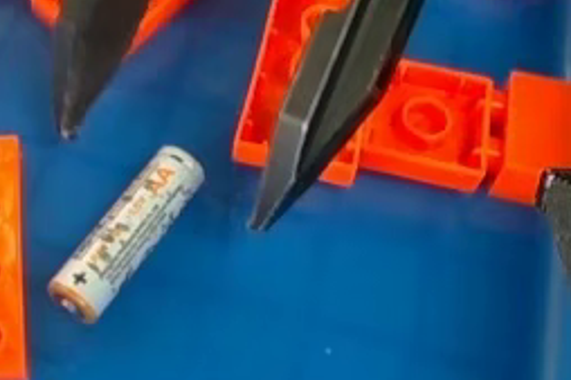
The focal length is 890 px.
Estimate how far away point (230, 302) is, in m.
0.199
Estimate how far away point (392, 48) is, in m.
0.175
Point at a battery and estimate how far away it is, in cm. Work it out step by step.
Position in the image: (129, 234)
Edges: (66, 309), (190, 155)
Size in the image = √((190 - 66)² + (309 - 155)²) = 198 px
Physical size ≈ 4.5 cm
Distance = focal length · physical size / size in the image = 890 · 4.5 / 198 = 20.2 cm
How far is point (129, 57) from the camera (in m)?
0.233
